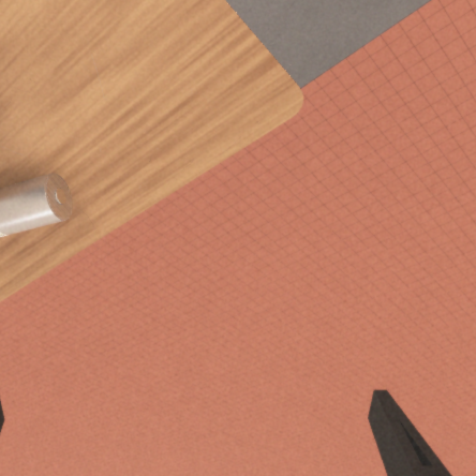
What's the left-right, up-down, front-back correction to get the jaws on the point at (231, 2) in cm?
right by 2.3 cm, then up by 7.5 cm, then forward by 20.6 cm

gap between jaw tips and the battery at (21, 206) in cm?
26.0 cm

